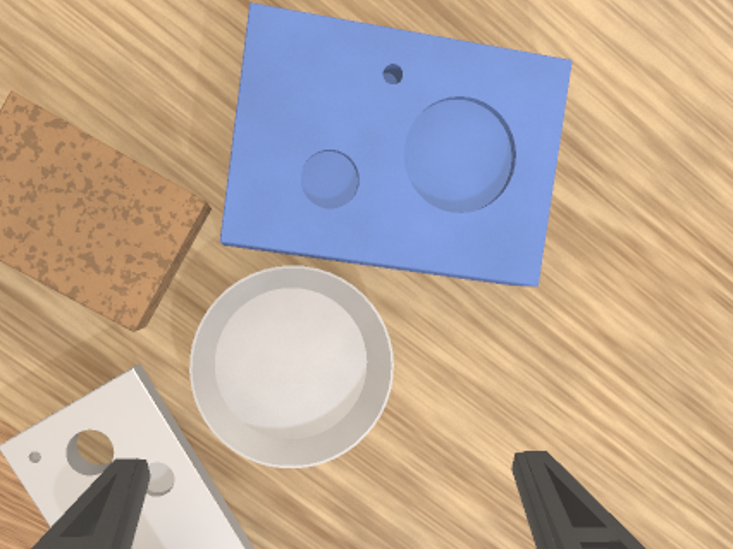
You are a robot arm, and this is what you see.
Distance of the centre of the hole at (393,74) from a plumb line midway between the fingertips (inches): 4.9
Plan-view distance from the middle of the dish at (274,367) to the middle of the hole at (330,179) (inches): 3.2
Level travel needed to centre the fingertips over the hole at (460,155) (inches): 4.4
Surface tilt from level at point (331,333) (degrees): 0
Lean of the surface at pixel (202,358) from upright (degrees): 34
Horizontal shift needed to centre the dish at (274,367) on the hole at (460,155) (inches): 4.5
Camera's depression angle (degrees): 81
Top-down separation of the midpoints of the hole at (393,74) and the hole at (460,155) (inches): 1.7
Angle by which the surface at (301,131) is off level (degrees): 0
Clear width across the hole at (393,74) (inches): 0.3
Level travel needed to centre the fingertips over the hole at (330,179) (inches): 3.0
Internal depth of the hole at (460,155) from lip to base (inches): 0.2
